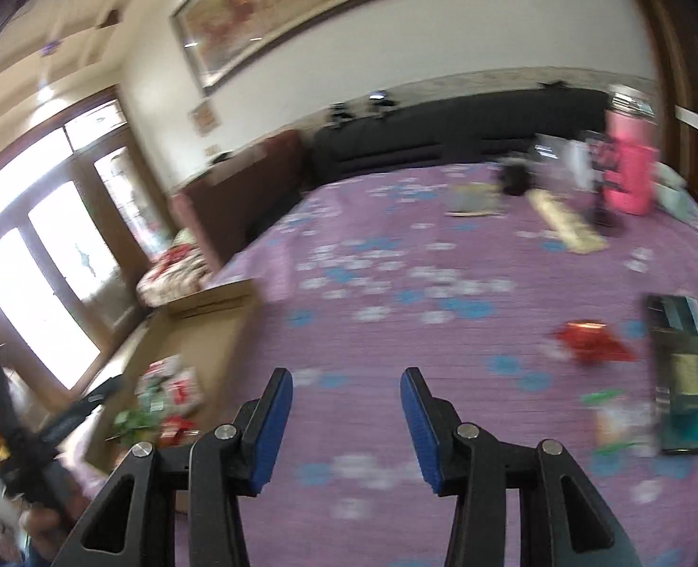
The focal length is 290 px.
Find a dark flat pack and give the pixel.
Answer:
(681,376)

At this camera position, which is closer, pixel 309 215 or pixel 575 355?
pixel 575 355

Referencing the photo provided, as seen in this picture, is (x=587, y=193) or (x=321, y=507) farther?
(x=587, y=193)

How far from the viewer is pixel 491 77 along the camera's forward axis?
1.104 metres

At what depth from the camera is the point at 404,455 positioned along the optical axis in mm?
176

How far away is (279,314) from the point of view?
363 millimetres

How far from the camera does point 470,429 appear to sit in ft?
0.233

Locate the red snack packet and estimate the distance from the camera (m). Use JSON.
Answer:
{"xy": [591, 341], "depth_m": 0.156}

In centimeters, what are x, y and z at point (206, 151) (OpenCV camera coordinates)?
(-131.1, -124.1, 227.2)

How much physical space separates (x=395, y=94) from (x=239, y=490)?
5.841 feet

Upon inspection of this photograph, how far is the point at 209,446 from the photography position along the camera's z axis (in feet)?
0.213

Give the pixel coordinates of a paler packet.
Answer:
(619, 424)

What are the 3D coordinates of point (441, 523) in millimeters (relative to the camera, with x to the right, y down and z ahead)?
(58, 146, 127)

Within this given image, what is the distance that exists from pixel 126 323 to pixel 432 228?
3153 mm

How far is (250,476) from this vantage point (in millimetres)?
60

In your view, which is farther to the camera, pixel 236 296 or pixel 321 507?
pixel 236 296

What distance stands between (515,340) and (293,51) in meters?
2.020

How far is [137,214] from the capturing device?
2.529 m

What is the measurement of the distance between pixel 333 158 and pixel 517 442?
5.364 feet

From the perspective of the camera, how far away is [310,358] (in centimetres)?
28.4

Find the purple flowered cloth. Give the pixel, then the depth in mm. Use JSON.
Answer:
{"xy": [396, 310], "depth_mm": 298}
